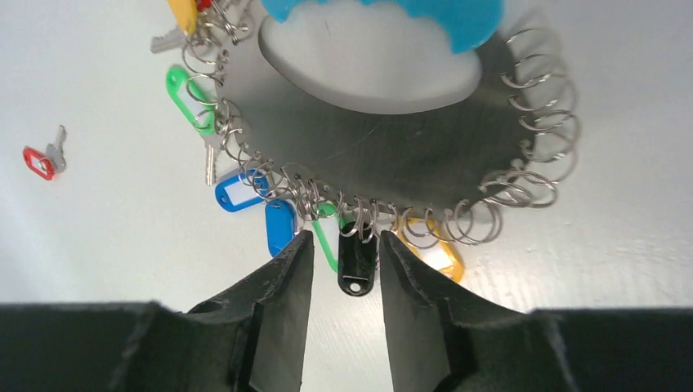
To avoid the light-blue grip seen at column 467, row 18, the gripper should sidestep left.
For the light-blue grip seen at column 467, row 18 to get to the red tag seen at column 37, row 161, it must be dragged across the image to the left.
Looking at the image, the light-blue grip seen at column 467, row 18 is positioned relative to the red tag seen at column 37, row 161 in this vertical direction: up.
